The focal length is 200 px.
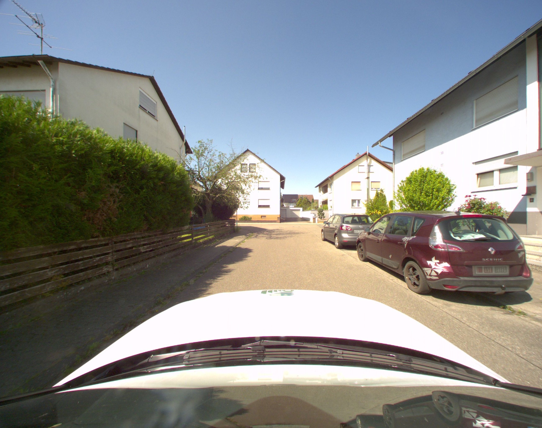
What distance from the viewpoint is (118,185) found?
4.18 metres

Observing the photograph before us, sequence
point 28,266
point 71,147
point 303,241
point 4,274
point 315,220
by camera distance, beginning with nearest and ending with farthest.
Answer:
point 4,274 < point 28,266 < point 71,147 < point 303,241 < point 315,220

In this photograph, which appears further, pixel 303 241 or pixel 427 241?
pixel 303 241

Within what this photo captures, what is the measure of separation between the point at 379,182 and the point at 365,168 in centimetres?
314

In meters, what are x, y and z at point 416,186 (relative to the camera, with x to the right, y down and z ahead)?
(5.64, -1.02, 8.11)

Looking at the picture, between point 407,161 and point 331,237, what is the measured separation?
29.0ft

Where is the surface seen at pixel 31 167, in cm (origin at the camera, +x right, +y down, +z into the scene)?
(-354, -65, 295)

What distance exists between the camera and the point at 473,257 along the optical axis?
3416 millimetres

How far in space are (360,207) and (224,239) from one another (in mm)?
25352

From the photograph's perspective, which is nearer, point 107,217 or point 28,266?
point 28,266

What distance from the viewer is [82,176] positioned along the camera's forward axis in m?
3.69

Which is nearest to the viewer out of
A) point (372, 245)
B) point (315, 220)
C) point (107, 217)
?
point (107, 217)

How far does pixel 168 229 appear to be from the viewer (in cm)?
666

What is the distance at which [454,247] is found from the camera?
3.55 m

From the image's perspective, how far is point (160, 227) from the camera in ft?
20.4

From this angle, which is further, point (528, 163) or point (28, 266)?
point (528, 163)

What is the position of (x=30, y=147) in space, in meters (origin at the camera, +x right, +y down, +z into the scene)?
(-3.54, -0.93, 2.93)

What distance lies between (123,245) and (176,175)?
2.43 metres

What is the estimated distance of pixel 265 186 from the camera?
32.1 metres

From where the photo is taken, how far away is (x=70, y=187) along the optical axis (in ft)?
11.0

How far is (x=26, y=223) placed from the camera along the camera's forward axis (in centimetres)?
291

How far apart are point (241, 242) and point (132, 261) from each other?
6147 mm

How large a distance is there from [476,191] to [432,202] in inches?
129
